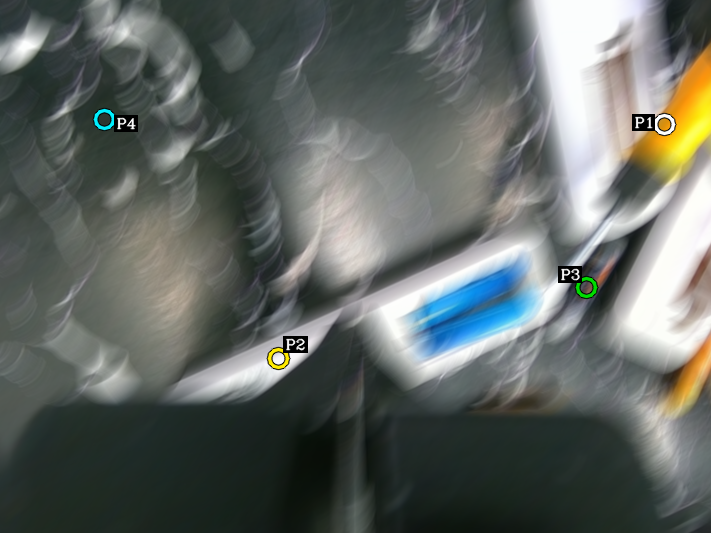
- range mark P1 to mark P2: 14.6cm
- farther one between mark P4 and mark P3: Mark P3
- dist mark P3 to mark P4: 19.5cm
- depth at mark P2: 15.1cm
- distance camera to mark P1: 13.4cm
